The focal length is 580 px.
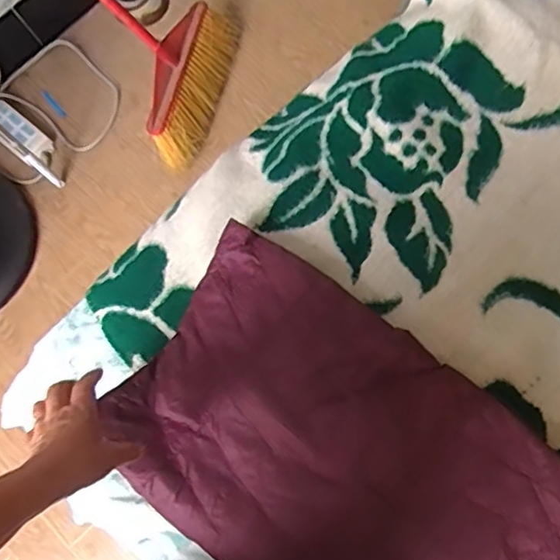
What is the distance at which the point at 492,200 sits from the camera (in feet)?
2.172

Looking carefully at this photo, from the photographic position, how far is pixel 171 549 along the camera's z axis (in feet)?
2.172

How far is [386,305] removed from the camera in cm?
65.1

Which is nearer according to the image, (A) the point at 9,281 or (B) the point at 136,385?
(B) the point at 136,385

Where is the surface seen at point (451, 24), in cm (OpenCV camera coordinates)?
(22.7, -33.1, 75.8)

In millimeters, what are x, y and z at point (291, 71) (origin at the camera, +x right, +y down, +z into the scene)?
(38, -493, 1445)

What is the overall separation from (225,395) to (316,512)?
164 millimetres

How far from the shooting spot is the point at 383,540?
21.04 inches

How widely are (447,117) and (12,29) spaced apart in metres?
1.156

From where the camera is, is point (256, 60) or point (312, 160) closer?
point (312, 160)

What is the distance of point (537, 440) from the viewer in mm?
557

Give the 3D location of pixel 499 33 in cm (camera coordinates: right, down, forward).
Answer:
(28.1, -31.0, 72.5)

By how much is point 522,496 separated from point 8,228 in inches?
48.75

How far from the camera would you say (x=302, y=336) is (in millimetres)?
624

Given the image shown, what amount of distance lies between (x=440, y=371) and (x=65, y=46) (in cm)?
135.1

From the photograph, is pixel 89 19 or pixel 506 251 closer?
pixel 506 251

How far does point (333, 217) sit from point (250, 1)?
0.984 metres

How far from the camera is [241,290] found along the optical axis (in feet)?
2.180

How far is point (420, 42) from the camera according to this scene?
769mm

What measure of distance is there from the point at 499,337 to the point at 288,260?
25.6 centimetres

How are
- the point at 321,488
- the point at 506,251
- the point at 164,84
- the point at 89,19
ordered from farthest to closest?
the point at 89,19
the point at 164,84
the point at 506,251
the point at 321,488

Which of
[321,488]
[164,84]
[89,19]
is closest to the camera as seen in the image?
[321,488]

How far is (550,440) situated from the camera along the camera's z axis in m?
0.584
